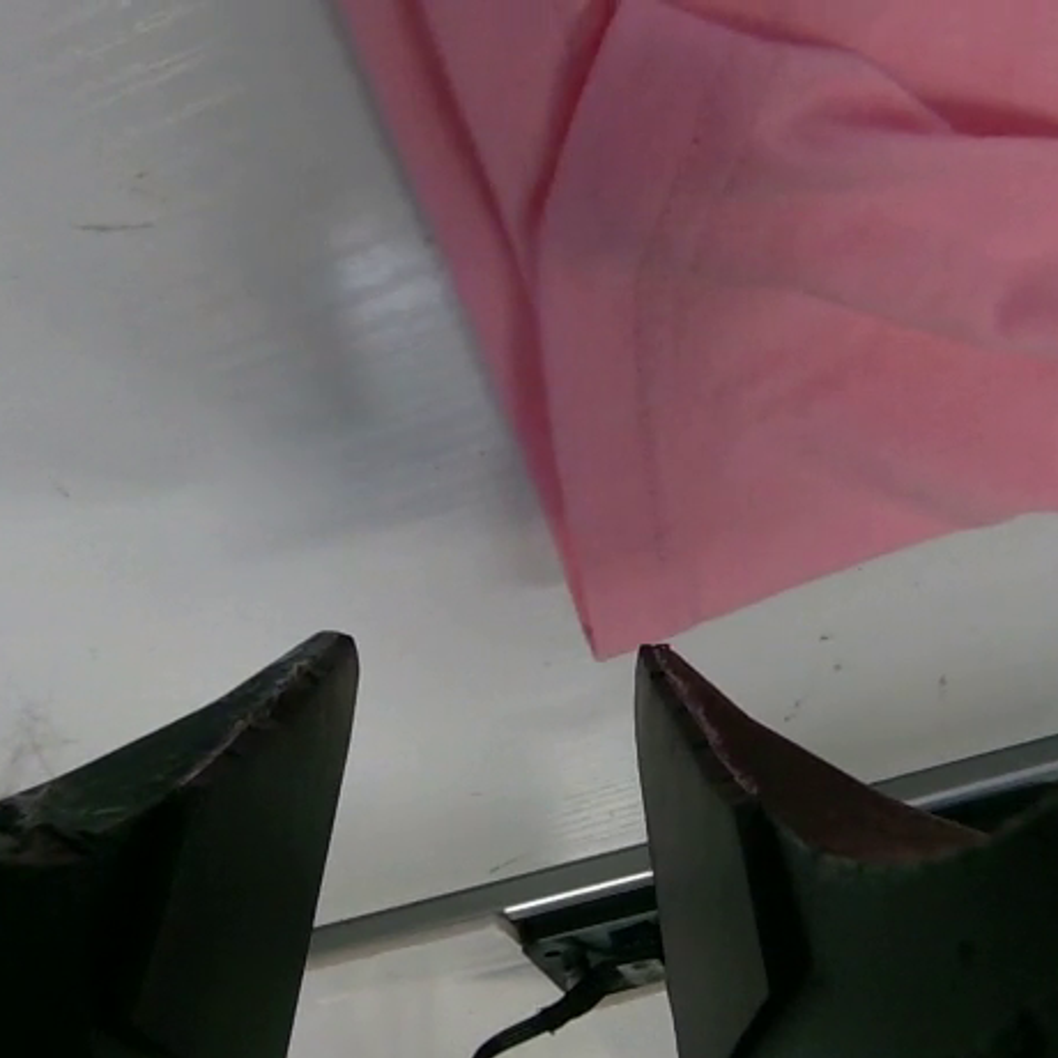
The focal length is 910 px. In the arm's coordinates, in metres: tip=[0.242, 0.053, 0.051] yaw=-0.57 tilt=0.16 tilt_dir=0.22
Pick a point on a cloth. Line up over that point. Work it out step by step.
Cloth: pixel (836, 281)
Where the gripper would land: (473, 493)
Gap right in the image ≈ 0.063 m
Gap up in the image ≈ 0.045 m
Image right, in the arm's axes = (cos(yaw), sin(yaw)) = (cos(-0.57), sin(-0.57)) = (0.842, -0.540)
Image up, in the arm's axes = (-sin(yaw), cos(yaw)) = (0.540, 0.842)
Move = gap right × image right + gap up × image up = 0.063 × (0.842, -0.540) + 0.045 × (0.540, 0.842) = (0.077, 0.004) m
Goal = tip + move = (0.242, 0.053) + (0.077, 0.004) = (0.319, 0.057) m
Distance to move = √(0.077² + 0.004²) = 0.077 m
Lined up before moving (within 0.02 m)? 0.077 ≥ 0.02, so no
